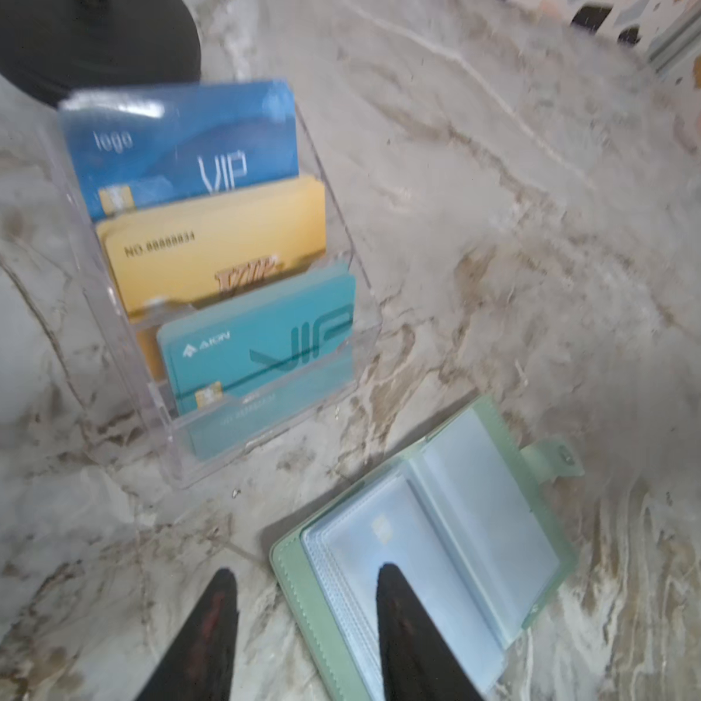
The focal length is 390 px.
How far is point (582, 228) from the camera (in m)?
0.353
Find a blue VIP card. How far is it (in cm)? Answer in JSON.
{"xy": [163, 144], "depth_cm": 14.3}
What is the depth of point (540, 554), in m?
0.218
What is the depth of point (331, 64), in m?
0.293
